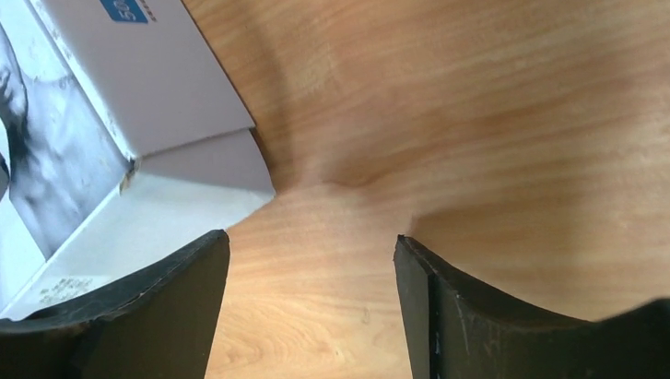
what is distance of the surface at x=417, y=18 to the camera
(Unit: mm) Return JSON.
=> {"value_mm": 127}
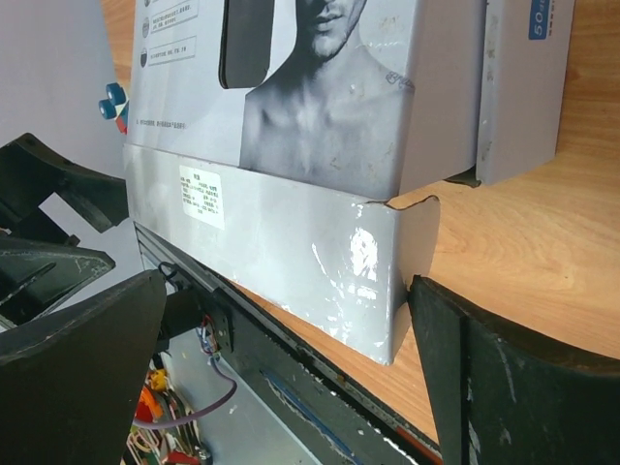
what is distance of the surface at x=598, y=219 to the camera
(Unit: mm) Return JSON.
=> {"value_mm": 185}
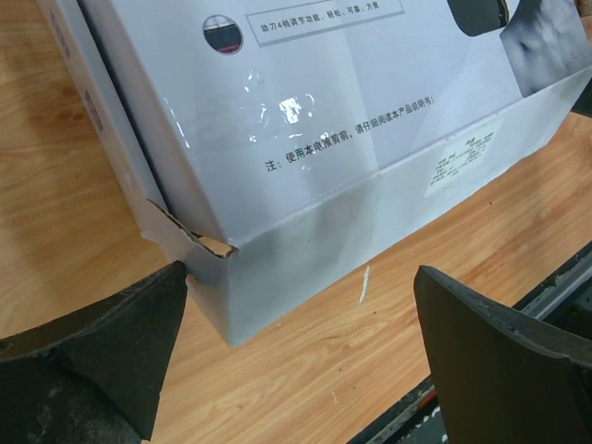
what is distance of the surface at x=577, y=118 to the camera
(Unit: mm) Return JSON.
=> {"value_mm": 453}
